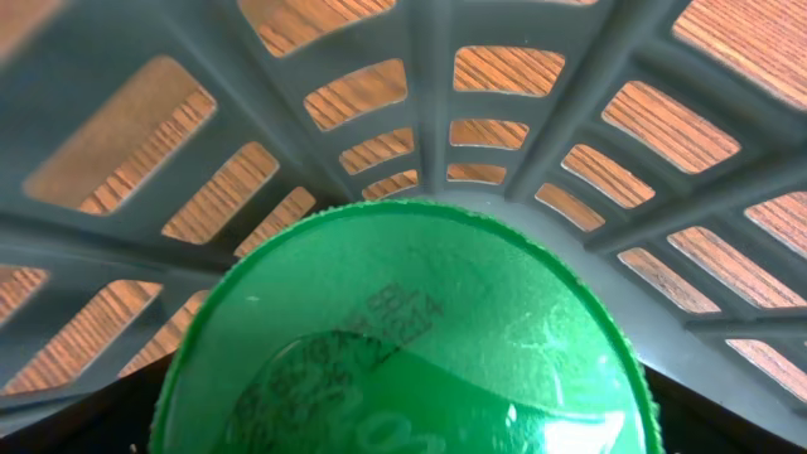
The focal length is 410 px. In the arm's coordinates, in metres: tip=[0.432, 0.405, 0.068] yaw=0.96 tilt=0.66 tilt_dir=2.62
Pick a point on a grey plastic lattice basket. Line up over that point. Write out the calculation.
Grey plastic lattice basket: at (98, 38)
Going straight down, the gripper lands at: (400, 373)
Gap right in the picture ≈ -0.028 m
Gap up in the picture ≈ 0.042 m
Picture right, in the arm's axes = (cos(yaw), sin(yaw)) = (cos(0.96), sin(0.96)) = (0.574, 0.819)
Picture up, in the arm's axes = (-sin(yaw), cos(yaw)) = (-0.819, 0.574)
Move = gap right × picture right + gap up × picture up = -0.028 × (0.574, 0.819) + 0.042 × (-0.819, 0.574) = (-0.050, 0.001) m
New position = tip + move = (0.432, 0.405) + (-0.050, 0.001) = (0.382, 0.406) m
Distance to move = √((-0.050)² + 0.001²) = 0.050 m
Already lined up (within 0.02 m)? 0.050 ≥ 0.02, so no
